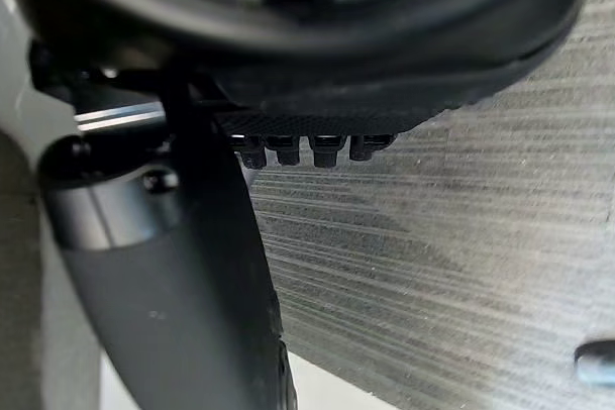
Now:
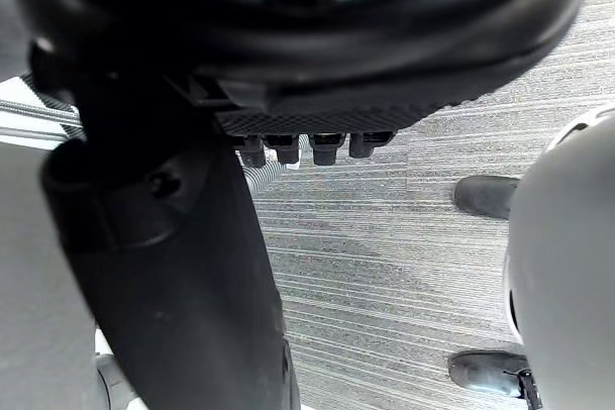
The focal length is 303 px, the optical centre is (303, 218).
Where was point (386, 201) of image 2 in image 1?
[421, 177]
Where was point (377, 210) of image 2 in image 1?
[411, 186]
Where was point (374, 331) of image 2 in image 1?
[396, 306]
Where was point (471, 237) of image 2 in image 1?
[507, 218]
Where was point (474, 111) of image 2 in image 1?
[522, 87]
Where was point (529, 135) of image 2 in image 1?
[583, 113]
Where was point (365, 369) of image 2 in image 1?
[384, 342]
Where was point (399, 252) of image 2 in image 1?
[429, 230]
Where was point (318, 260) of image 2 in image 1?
[348, 232]
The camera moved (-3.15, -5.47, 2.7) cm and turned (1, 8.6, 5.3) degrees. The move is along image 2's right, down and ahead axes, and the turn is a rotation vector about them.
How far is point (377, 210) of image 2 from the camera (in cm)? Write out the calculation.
Match in image 1: (411, 186)
Lens distortion: small
With the camera's turn undone = (411, 186) rotated by (-1, -8.6, -5.3) degrees = (359, 185)
Shift in y = 185 - 210 = -25 px
Pixels from centre = 185 - 218 = -33 px
Depth = (focal length · move down - pixels from centre · move ahead) / shift = (303 · (-5.47) - (-33) · 2.7) / (-25) = (-1657.41 - (-89.1)) / (-25) = -1568.31 / (-25) = 62.7 cm
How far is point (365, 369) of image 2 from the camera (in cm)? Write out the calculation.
Match in image 1: (384, 342)
Lens distortion: small
With the camera's turn undone = (384, 342) rotated by (-1, -8.6, -5.3) degrees = (348, 339)
Shift in y = 339 - 369 = -30 px
Pixels from centre = 339 - 218 = 121 px
Depth = (focal length · move down - pixels from centre · move ahead) / shift = (303 · (-5.47) - 121 · 2.7) / (-30) = (-1657.41 - 326.7) / (-30) = -1984.11 / (-30) = 66.1 cm
